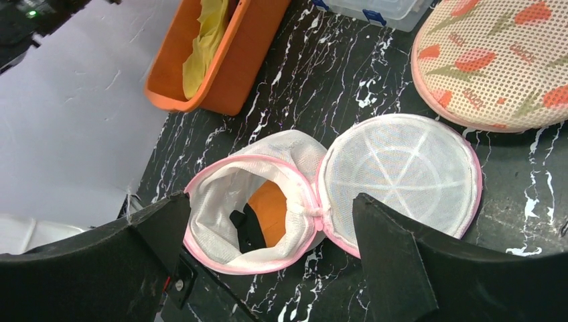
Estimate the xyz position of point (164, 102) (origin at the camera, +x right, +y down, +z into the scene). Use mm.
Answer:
(-221, -113, 533)

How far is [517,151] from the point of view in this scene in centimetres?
25.5

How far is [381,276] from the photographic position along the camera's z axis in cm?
10.7

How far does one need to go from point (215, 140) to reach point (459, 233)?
0.455m

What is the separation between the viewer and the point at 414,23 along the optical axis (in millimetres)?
356

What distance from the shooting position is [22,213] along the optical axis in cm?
63.0

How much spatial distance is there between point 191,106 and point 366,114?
0.882 feet

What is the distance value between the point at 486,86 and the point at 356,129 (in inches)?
4.87

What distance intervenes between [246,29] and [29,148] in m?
0.533

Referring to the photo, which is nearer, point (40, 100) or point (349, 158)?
point (349, 158)

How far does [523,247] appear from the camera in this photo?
23.4 centimetres

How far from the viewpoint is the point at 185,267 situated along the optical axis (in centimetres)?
51.7

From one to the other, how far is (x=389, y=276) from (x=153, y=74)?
2.178 ft

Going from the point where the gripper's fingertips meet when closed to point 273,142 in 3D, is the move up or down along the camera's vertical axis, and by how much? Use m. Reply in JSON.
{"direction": "up", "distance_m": 0.043}

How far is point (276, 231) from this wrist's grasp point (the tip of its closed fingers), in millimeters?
225

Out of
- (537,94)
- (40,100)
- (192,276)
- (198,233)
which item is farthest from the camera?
(40,100)

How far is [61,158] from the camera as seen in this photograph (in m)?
0.654

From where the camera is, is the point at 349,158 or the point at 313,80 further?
the point at 313,80

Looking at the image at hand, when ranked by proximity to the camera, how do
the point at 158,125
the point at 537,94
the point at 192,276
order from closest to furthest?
the point at 537,94
the point at 192,276
the point at 158,125

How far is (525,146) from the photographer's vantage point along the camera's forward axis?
252mm

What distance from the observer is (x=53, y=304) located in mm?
61

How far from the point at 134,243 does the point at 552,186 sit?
0.301 m

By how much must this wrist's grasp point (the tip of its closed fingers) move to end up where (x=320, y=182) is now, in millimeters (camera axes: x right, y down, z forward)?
(45, 2, 154)

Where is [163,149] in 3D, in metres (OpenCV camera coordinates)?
(-0.305, -0.037, 0.731)

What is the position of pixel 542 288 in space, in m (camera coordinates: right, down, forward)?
(0.040, 0.020, 0.045)

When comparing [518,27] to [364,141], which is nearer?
[518,27]

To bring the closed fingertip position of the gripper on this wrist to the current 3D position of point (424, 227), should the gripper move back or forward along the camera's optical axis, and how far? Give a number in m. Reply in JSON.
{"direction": "back", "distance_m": 0.053}
